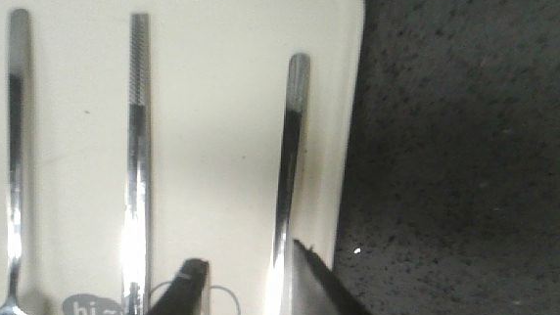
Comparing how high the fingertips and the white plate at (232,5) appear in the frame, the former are lower.
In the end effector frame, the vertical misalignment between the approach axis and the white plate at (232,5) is 6.0 centimeters up.
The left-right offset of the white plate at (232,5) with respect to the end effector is 0.9 centimeters to the left.
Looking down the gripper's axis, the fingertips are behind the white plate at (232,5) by 12.8 centimeters.
